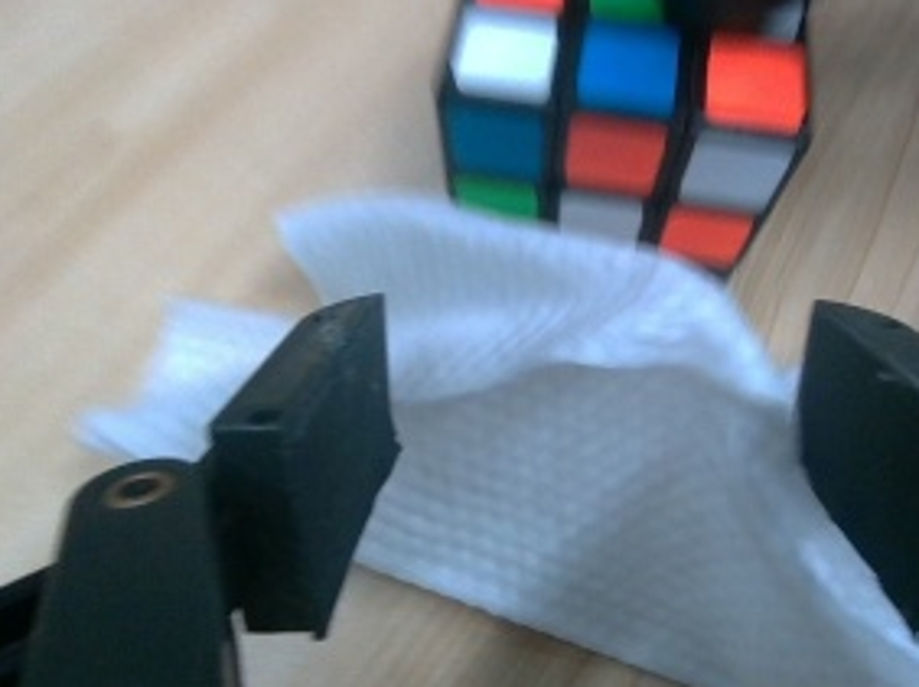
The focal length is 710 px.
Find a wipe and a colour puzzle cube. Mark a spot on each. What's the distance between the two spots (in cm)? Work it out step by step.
Wipe: at (601, 509), depth ~ 11.0 cm
Colour puzzle cube: at (624, 118), depth ~ 10.1 cm
Offset across the image ~ 5.8 cm
Depth offset = 11.0 - 10.1 = 0.9 cm
Distance = sqrt(offset across the image**2 + depth offset**2) = sqrt(5.8**2 + 0.9**2) = 5.9 cm
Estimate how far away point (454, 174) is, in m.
0.10
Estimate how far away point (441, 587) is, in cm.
12.3
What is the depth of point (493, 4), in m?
0.10
